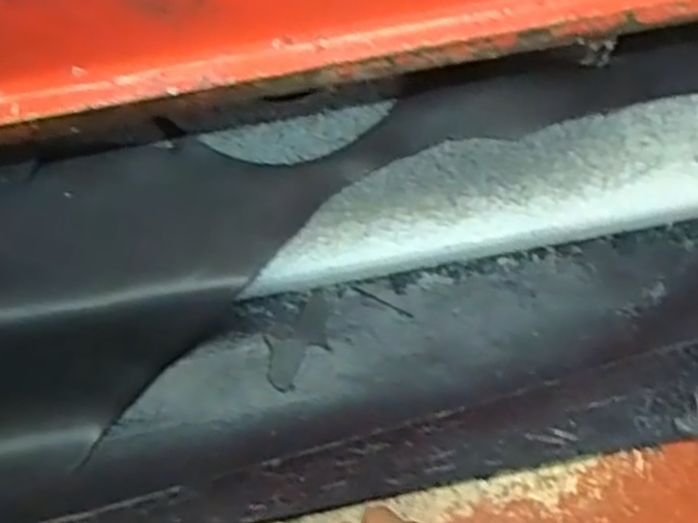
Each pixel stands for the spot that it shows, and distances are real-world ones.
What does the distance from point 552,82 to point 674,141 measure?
0.304 feet

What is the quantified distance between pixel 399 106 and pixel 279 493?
0.27m

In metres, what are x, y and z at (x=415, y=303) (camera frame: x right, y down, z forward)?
(0.045, 0.029, 0.561)

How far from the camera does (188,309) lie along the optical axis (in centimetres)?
53.6

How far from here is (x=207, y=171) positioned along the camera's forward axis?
55.4cm

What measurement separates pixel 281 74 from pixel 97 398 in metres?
0.23

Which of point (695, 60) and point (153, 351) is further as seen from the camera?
point (695, 60)

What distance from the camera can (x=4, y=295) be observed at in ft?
1.77

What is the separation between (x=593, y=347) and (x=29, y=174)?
15.22 inches

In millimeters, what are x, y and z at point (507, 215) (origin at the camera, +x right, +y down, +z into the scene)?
(105, -30, 550)

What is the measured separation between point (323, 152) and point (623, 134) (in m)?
0.21

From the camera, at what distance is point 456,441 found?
51.5 cm

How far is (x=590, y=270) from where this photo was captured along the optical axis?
577mm

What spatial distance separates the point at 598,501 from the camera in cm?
50.6

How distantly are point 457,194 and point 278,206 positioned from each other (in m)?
0.12

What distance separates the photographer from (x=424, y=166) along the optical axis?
55.8cm

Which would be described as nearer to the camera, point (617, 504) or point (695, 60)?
point (617, 504)

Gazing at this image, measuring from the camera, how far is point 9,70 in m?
0.47

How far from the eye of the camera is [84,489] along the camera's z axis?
1.675ft

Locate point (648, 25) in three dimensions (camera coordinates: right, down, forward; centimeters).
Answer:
(19.7, -15.5, 54.9)
